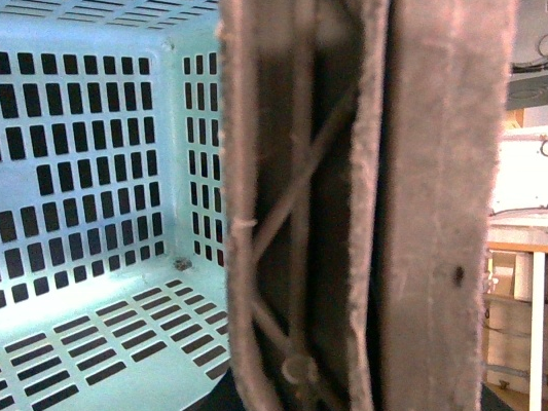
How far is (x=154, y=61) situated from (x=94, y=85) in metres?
0.049

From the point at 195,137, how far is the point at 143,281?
133 mm

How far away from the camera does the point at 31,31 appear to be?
9.82 inches

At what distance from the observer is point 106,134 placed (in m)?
0.312

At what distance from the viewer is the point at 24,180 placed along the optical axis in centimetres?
28.0

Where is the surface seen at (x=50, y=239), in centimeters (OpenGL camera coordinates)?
(-16.1, -2.5, -30.3)

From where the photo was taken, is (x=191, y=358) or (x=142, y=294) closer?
(x=191, y=358)

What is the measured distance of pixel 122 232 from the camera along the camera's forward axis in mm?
343

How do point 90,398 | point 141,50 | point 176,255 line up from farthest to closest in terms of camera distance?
point 176,255 > point 141,50 > point 90,398

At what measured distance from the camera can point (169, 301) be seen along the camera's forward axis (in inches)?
13.02

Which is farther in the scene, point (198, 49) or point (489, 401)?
point (198, 49)

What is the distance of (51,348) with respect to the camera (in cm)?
28.9

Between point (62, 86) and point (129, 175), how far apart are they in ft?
0.268

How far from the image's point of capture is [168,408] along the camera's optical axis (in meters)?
0.241

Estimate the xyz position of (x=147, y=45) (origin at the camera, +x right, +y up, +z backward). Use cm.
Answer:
(-9.2, 11.6, -29.9)

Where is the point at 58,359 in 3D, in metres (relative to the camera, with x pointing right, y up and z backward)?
(-0.144, -0.103, -0.281)

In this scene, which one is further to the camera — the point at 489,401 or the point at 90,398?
the point at 90,398

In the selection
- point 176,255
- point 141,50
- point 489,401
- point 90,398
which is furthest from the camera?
point 176,255

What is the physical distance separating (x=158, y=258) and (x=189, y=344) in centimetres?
10.6

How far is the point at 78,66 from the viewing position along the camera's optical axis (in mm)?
279

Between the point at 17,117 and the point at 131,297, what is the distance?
158 mm

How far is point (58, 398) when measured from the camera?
0.251m

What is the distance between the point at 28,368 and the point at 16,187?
11.8 cm
